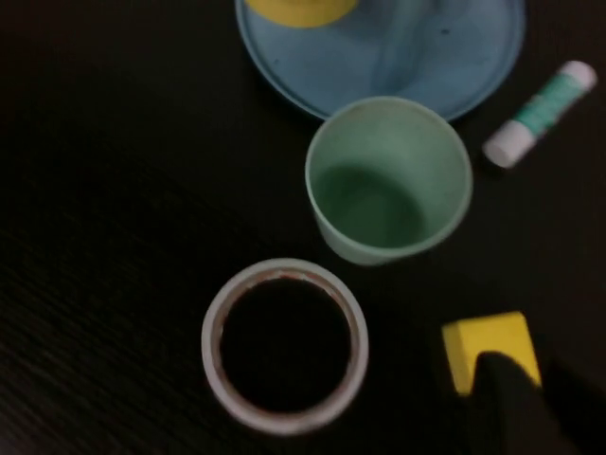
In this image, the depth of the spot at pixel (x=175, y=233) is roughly 36.8cm.
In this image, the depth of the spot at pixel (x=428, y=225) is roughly 33.9cm.
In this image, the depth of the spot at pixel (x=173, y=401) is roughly 34.0cm.
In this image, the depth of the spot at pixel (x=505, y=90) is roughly 41.2cm.
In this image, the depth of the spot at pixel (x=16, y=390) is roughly 33.8cm.
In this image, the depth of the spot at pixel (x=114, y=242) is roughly 36.5cm.
